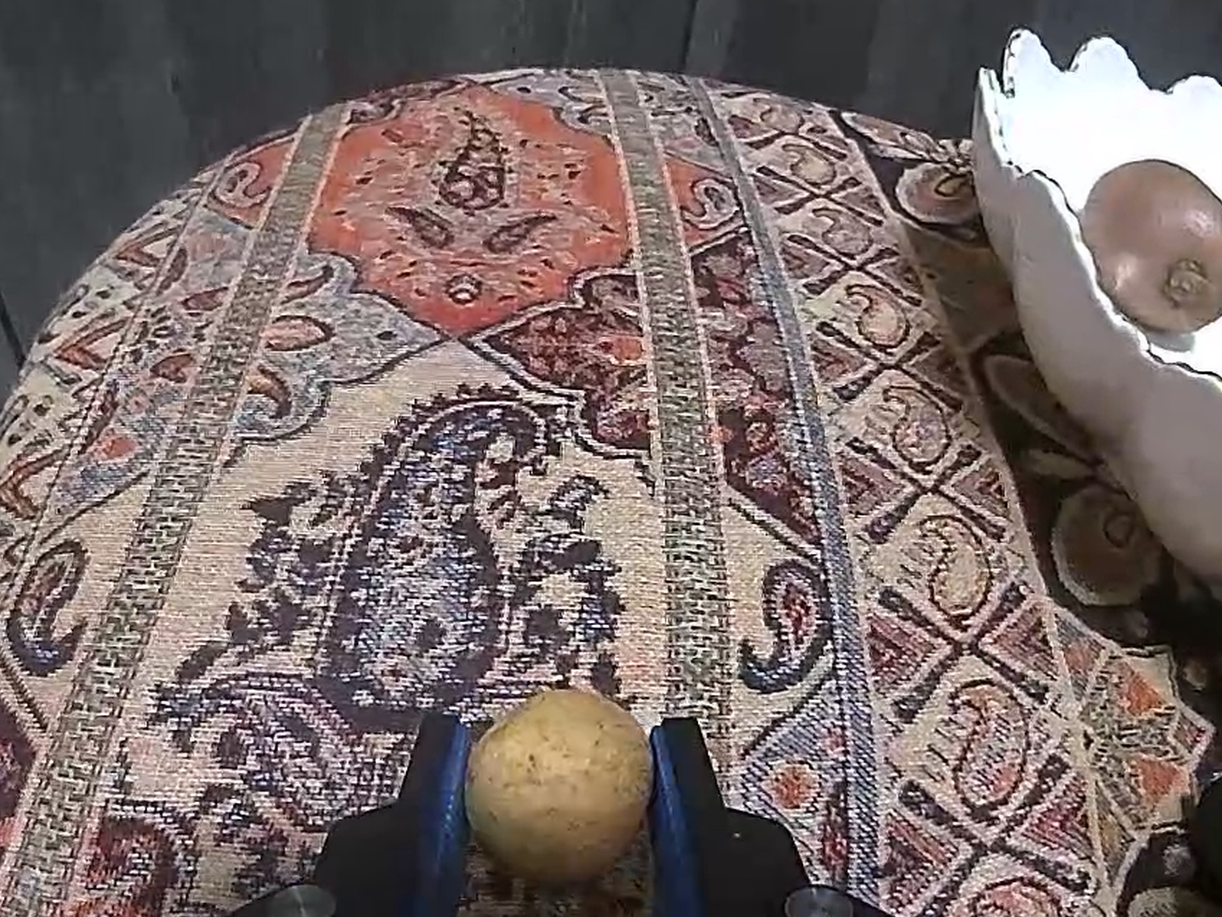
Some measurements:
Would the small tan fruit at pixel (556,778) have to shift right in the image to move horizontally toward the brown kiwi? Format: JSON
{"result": "yes"}
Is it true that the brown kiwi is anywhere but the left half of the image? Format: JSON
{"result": "yes"}
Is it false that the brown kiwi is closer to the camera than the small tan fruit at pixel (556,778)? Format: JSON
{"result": "yes"}
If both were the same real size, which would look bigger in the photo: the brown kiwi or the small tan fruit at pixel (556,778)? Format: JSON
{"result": "the small tan fruit"}
